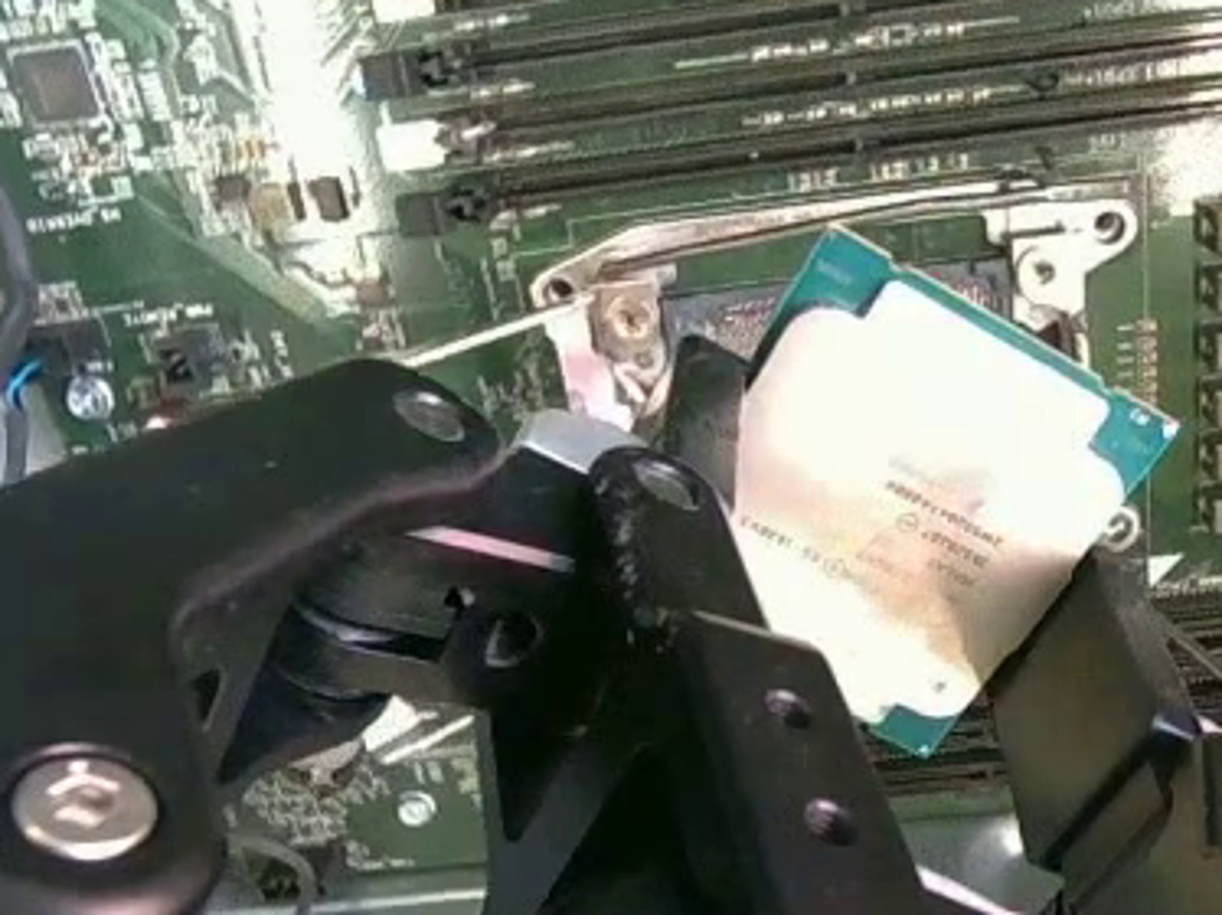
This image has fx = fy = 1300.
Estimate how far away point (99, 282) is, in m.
0.223
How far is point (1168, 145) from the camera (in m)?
0.213
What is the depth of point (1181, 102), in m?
0.209
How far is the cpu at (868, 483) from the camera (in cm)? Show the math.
True size: about 4.2 cm
Opposite edges: (742, 408), (1056, 596)
Size in pixels = sqrt((1056 - 742)^2 + (596 - 408)^2) = 366 px
Depth = focal length * true size / size in pixels = 1300 * 4.2 / 366 = 14.9 cm
